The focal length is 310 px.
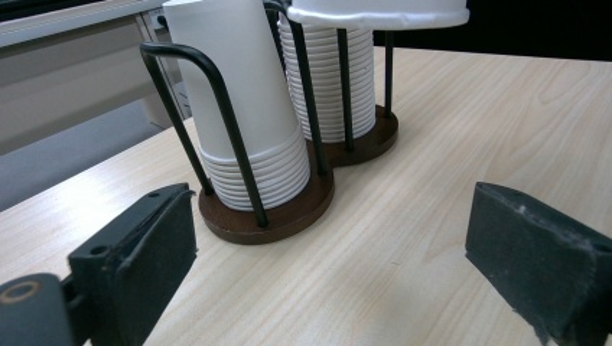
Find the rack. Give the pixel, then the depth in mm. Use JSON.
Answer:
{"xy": [267, 212], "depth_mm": 218}

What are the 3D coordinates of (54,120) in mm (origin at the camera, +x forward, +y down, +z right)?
(1278, -219, -1037)

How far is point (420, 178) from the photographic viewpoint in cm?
24.1

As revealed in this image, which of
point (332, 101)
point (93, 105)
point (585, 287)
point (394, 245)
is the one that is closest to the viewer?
point (585, 287)

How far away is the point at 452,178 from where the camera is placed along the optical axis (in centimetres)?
23.5

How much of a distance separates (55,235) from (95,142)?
2040 millimetres

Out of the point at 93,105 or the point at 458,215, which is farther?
the point at 93,105

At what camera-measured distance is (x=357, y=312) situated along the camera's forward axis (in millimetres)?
163

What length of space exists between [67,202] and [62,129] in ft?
4.302

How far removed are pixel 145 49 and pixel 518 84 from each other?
1.193ft

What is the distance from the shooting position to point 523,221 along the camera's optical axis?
0.072 meters

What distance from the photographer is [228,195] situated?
8.62 inches

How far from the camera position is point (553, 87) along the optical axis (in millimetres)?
323

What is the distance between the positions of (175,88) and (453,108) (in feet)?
5.053

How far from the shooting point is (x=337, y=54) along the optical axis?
0.755 ft

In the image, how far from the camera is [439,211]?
0.692ft

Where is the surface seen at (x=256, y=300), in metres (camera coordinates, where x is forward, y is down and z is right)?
(0.178, 0.073, -0.028)

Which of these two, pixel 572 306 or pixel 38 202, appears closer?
pixel 572 306
